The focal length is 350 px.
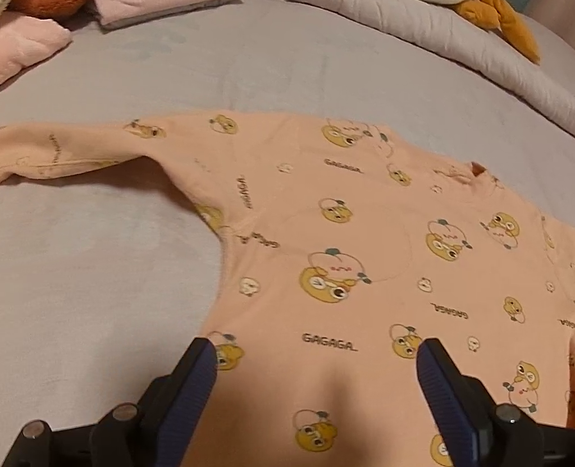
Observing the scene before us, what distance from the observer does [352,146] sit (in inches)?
12.36

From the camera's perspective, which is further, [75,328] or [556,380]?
[556,380]

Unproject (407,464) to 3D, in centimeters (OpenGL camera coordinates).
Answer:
(6.9, -13.6, -16.2)

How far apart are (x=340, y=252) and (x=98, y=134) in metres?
0.194

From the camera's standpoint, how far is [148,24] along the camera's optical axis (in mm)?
409

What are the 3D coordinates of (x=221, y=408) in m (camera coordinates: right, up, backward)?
(-0.037, -0.092, -0.165)

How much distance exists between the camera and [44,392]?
0.149 m

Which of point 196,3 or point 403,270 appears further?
point 196,3

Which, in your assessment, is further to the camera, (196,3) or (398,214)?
(196,3)

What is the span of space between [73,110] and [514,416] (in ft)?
1.281

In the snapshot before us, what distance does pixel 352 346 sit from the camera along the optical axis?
0.662ft

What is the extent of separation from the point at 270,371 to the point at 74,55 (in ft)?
1.456

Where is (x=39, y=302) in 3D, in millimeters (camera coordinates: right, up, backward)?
(-162, -40, -178)

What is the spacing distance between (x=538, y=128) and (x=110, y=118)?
665 mm

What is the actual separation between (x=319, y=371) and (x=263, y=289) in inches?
2.40

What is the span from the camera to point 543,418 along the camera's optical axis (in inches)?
7.33

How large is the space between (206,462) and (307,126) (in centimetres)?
28.4

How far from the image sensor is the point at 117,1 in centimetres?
36.1

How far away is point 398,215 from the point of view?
0.909 ft

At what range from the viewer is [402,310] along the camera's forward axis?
225mm

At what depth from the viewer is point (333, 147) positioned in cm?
30.8

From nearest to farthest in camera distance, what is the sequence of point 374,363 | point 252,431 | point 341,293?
1. point 252,431
2. point 374,363
3. point 341,293

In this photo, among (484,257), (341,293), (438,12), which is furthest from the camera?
(438,12)
